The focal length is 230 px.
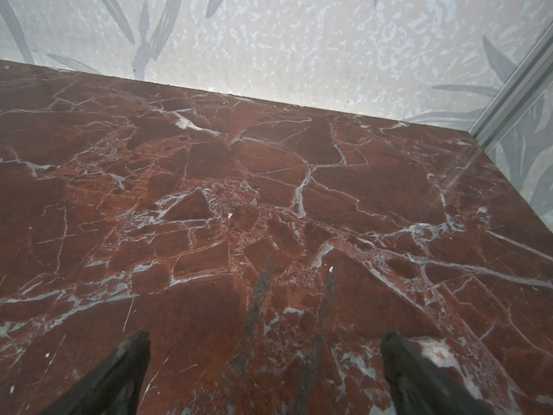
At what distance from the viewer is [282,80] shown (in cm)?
40.0

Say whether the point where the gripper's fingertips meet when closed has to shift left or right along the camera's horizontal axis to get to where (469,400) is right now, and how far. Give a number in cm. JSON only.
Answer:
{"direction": "right", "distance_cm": 5.7}

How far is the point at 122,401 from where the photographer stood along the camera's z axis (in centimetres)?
7.6

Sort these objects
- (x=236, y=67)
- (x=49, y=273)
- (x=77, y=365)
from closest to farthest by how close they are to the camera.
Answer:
(x=77, y=365), (x=49, y=273), (x=236, y=67)

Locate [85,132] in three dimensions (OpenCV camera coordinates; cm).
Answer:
(-23.6, -8.7, 27.5)

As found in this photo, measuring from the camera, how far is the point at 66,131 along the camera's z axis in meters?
0.271

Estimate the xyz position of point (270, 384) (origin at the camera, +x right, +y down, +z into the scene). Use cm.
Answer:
(-0.4, 10.2, 14.3)

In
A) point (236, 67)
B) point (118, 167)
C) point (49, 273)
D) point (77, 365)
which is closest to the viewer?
point (77, 365)

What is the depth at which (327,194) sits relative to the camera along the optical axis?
0.260 m

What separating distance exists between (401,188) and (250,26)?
309 mm

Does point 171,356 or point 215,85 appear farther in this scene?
point 215,85

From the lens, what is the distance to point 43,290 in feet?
0.513

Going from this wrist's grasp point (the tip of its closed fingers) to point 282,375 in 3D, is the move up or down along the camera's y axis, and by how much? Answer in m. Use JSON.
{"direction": "down", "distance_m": 0.048}

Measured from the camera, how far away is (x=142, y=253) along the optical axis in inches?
7.30

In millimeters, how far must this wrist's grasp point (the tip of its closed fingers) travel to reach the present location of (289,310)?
85

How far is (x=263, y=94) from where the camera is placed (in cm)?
41.4

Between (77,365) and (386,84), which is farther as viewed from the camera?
(386,84)

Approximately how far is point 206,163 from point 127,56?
0.949 ft

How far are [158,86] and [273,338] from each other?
39.1 centimetres

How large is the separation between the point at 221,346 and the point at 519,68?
0.521 meters

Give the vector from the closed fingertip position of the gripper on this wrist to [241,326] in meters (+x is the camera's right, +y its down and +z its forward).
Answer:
(-0.018, 0.027, 0.068)

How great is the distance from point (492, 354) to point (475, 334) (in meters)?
0.013

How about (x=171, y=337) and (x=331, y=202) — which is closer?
(x=171, y=337)

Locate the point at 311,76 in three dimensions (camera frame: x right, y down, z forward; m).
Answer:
(0.057, -0.203, 0.392)

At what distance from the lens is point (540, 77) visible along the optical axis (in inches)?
13.56

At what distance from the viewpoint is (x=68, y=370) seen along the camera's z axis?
131 millimetres

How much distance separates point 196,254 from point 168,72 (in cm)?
35.3
